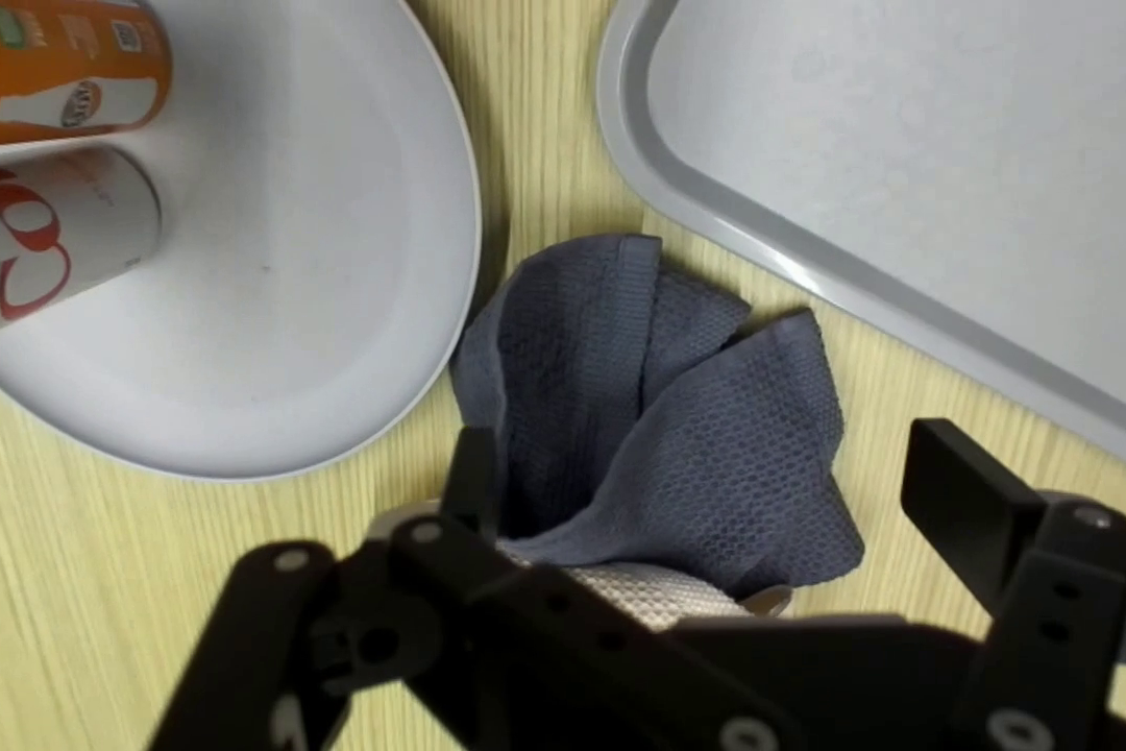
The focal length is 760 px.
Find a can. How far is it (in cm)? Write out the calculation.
Location: (11, 233)
Edges: (3, 164), (28, 315)
Span in the image = √((28 - 3)² + (315 - 164)²) = 153 px
Real span ≈ 5.2 cm
Depth = focal length · real span / span in the image = 760 · 5.2 / 153 = 25.8 cm
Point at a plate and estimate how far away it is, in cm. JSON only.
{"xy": [243, 358], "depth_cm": 35.8}
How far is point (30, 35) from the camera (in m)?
0.234
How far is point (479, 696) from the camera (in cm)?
9.8
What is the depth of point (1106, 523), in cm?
11.0
